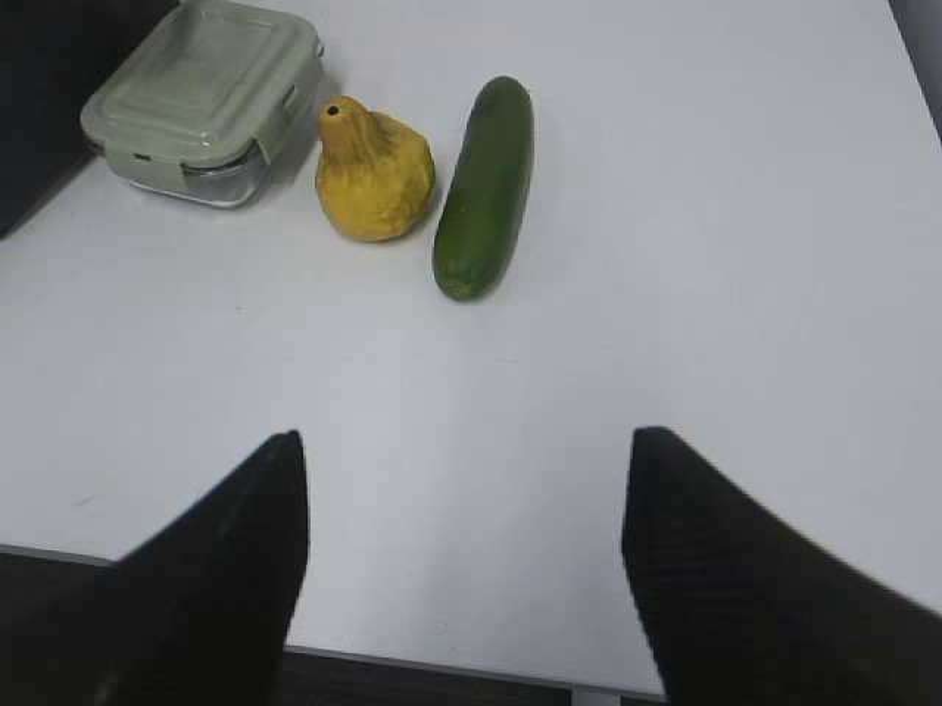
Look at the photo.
[request] to get to the sage-lidded lunch box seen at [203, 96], which way does the gripper go and how far on each axis
[centimetres]
[reply] left by 14.2 centimeters; up by 2.2 centimeters; forward by 33.0 centimeters
[request] How far forward of the tool tip is the dark green cucumber, along the tool axis, in centimetres?
[reply] 29.9 centimeters
[request] Does the TCP fall short of the yellow-orange pear after 50 centimeters along its heading?
[reply] no
[request] Is the yellow-orange pear left or right of the gripper, and by how much, in centimetres?
[reply] left by 4.3 centimeters
[request] Which way must you shift to be aligned with the dark green cucumber: left or right?
[reply] right
